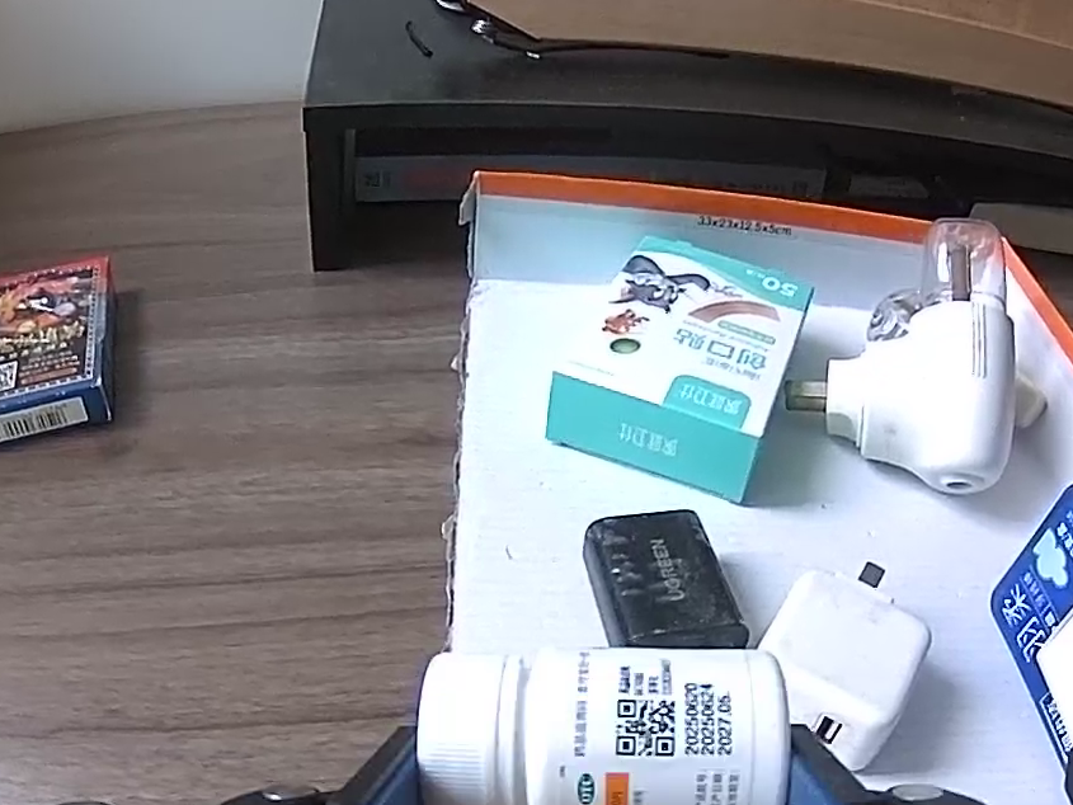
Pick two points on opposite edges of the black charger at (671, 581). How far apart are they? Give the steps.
Actual size: about 3.6 cm
Opposite edges: (593, 589), (725, 577)
Size in pixels = sqrt((725 - 593)^2 + (589 - 577)^2) = 133 px
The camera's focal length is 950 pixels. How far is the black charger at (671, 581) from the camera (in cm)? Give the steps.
Depth = focal length * actual size / size in pixels = 950 * 3.6 / 133 = 25.7 cm
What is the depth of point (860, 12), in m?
0.392
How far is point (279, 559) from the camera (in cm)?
27.1
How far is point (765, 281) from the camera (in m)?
0.344
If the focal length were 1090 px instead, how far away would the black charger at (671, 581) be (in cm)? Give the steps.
Depth = focal length * actual size / size in pixels = 1090 * 3.6 / 133 = 29.5 cm
